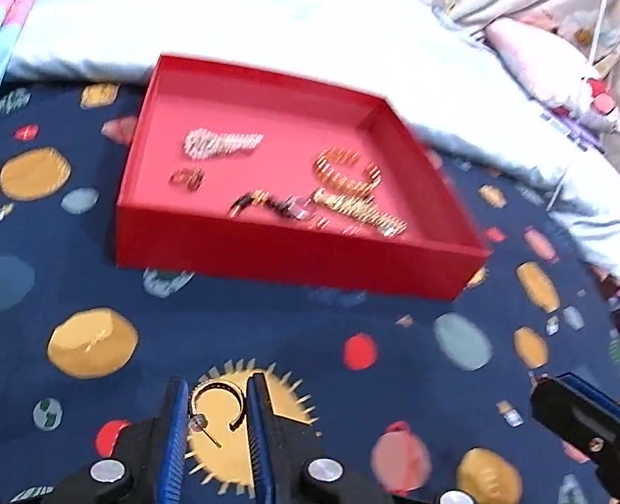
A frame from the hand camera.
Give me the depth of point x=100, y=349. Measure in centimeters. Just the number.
19.5
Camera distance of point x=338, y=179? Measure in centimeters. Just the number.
36.9
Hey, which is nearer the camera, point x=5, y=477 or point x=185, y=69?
point x=5, y=477
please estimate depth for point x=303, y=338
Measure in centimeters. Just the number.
24.4
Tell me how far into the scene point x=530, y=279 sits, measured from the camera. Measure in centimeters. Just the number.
38.5
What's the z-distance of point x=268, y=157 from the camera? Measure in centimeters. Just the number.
37.1
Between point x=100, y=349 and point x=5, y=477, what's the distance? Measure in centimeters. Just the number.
8.2
